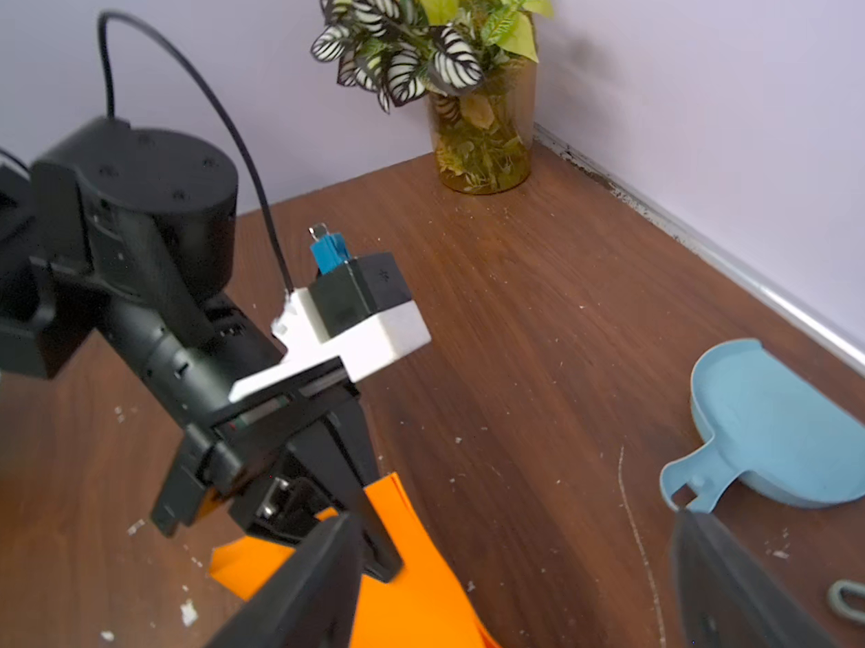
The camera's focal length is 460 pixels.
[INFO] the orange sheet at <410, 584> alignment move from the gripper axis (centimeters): 4.4 to the left, 14.1 down
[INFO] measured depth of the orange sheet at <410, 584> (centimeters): 22.9
